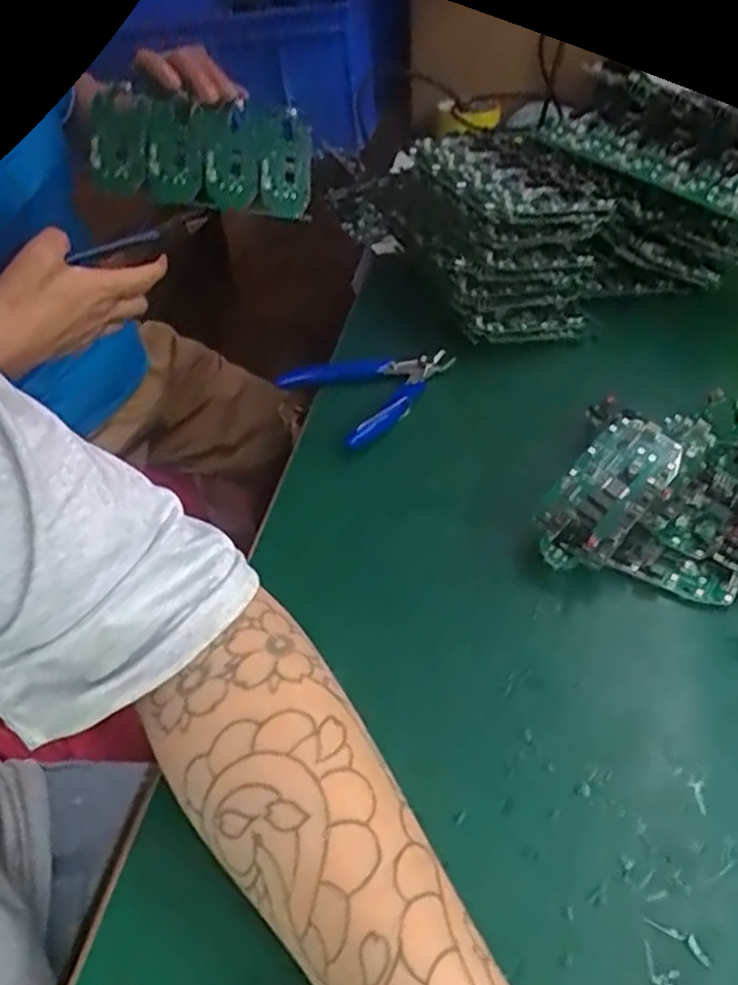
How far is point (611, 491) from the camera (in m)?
0.387
